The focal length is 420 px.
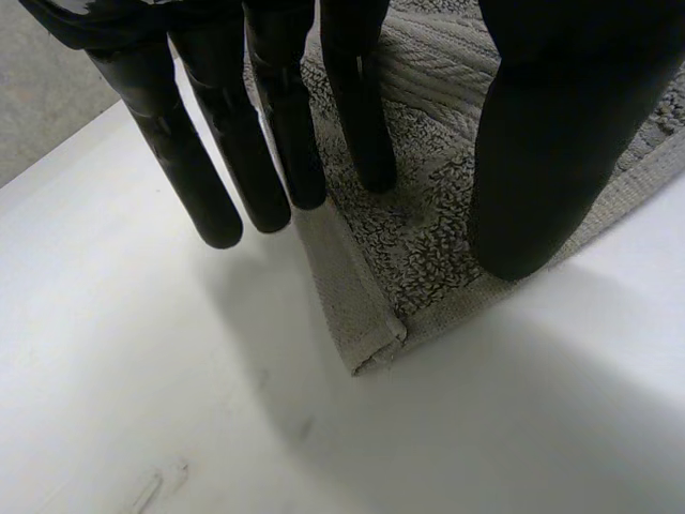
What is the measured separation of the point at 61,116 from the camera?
538 mm

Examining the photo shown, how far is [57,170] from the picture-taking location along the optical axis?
1.362ft

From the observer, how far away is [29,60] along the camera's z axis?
500mm

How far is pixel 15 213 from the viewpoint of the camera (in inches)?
14.51

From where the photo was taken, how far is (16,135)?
52.2 centimetres

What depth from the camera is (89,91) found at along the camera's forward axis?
1.784 feet

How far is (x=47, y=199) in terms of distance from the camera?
0.35 meters

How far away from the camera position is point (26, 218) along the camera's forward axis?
1.126 ft

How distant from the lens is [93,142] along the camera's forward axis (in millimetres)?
431
